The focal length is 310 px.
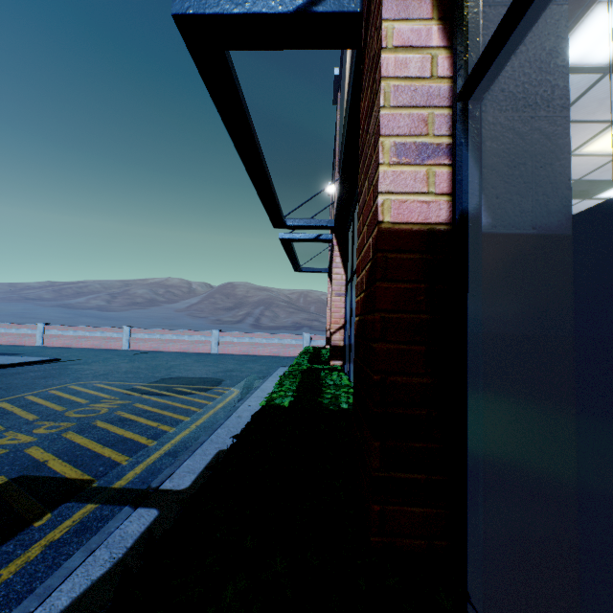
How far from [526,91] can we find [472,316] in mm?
889

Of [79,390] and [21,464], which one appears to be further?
[79,390]

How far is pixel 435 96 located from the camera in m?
1.17

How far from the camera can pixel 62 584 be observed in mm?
2141

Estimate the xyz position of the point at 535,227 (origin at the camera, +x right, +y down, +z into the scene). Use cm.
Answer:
(84, -29, 112)

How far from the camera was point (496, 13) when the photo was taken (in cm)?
118

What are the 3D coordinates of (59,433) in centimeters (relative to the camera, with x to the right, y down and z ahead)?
(-422, 217, 524)

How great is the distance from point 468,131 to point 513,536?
143 cm

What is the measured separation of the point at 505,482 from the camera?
1.07 meters

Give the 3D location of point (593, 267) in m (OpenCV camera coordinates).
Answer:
(0.96, -0.13, 1.03)

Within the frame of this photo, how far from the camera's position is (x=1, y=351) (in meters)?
17.0

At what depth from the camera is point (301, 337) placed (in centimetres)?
1994

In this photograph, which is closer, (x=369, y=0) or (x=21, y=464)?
(x=369, y=0)

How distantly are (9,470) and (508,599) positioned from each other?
5.45 meters

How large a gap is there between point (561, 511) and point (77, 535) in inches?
146

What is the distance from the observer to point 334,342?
20.3 ft

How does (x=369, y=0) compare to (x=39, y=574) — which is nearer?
(x=369, y=0)

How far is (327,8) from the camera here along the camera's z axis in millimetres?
1966

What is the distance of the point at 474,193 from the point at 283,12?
1.89m

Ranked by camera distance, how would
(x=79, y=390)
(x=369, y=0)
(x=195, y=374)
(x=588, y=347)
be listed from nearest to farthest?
(x=588, y=347)
(x=369, y=0)
(x=79, y=390)
(x=195, y=374)

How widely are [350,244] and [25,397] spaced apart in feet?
28.0

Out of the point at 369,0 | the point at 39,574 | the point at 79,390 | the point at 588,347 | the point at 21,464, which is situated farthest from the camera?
the point at 79,390

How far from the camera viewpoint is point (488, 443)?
1.08 metres
